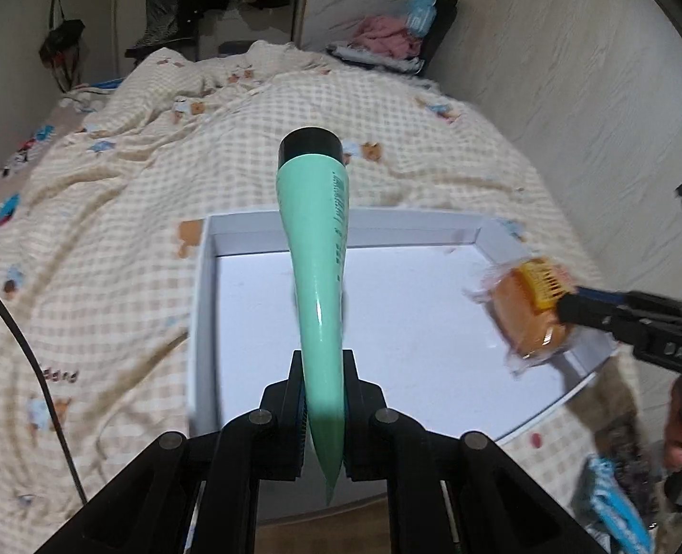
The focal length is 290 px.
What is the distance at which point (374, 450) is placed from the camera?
0.213 ft

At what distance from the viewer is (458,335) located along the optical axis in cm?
19.4

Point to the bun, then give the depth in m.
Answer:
[523,314], 0.170 m

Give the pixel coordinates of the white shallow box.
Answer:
(206, 295)

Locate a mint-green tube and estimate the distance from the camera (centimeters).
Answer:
[318,266], 8.8 centimeters

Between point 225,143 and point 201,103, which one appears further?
point 201,103

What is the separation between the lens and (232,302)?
0.18m

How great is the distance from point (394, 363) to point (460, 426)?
0.184ft

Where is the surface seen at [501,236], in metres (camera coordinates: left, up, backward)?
(-0.157, 0.040, -0.255)

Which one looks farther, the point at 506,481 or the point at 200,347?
the point at 200,347

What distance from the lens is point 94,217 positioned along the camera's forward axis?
239 mm

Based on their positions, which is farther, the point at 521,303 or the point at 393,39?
the point at 393,39

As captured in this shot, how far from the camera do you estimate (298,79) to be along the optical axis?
1.222 feet

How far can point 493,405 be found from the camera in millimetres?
153

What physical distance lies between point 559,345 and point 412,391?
0.364 ft

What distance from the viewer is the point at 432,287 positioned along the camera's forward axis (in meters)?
0.23

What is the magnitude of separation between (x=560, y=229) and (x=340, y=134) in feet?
1.22

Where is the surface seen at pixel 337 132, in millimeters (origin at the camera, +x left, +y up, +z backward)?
(2, 181, -337)

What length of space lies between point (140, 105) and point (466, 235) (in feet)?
2.09

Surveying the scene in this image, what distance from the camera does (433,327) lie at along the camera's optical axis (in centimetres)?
19.7
